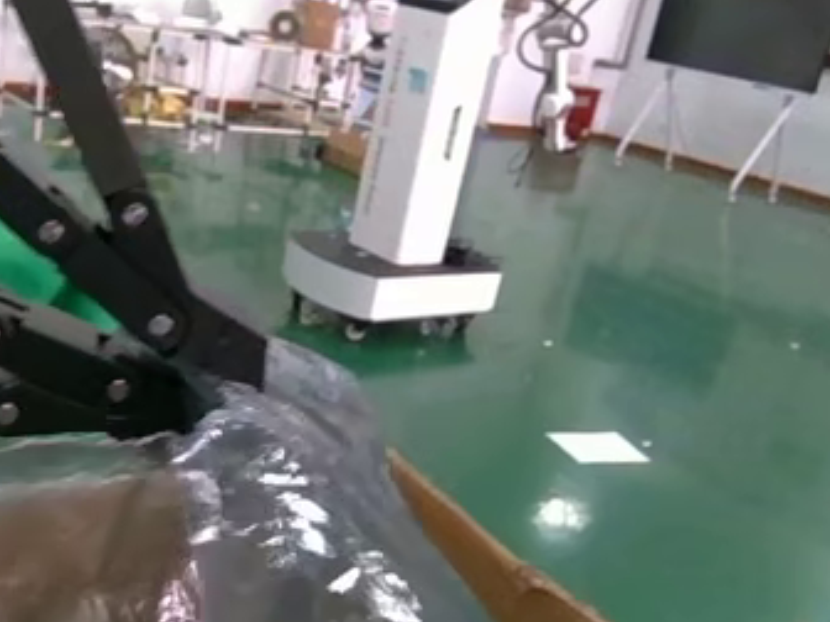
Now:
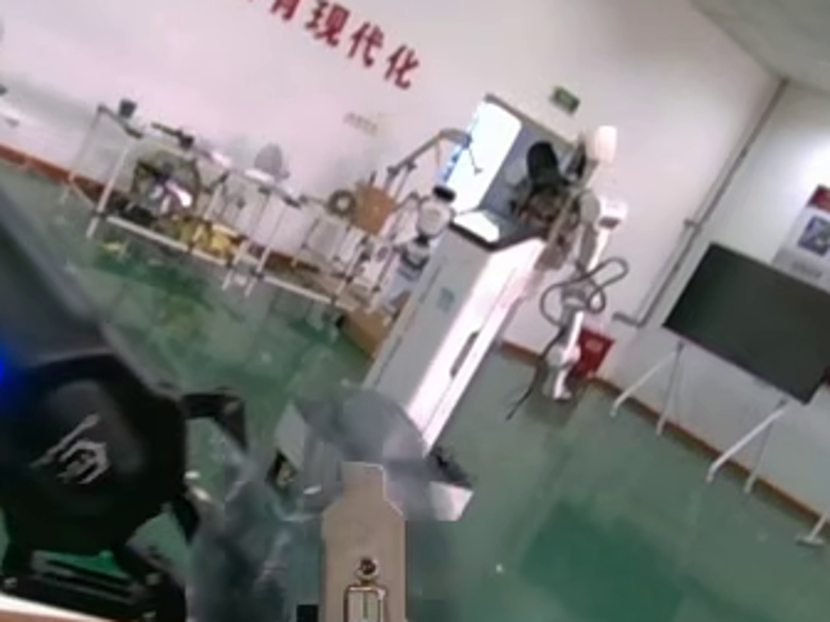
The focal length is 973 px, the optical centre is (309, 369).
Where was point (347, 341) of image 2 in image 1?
[331, 168]
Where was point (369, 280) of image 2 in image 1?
[335, 99]
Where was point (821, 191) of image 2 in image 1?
out of view
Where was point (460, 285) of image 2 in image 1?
[428, 59]
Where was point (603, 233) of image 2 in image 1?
out of view
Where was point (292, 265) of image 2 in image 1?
[253, 108]
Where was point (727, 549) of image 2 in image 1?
[767, 263]
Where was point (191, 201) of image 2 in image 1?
[131, 74]
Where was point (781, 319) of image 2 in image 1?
[768, 13]
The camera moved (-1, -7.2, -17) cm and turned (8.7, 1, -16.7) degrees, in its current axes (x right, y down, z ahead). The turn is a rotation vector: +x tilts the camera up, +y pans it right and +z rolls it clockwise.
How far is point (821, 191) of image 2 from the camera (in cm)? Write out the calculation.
Same point in image 1: out of view, so can't triangulate
Depth by eye ≈ 680.4 cm
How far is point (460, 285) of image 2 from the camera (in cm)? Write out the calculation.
Same point in image 1: (428, 59)
Lens distortion: small
With the camera's turn undone = (428, 59) rotated by (-8.7, -1, 16.7) degrees = (468, 257)
Disparity in y = 257 - 285 = -28 px
Pixels from centre = 257 - 369 = -112 px
Depth = (focal length · move down - pixels from centre · move ahead) / disparity = (973 · (-7.2) - (-112) · (-17)) / (-28) = (-7005.6 - 1904) / (-28) = -8909.6 / (-28) = 318.2 cm
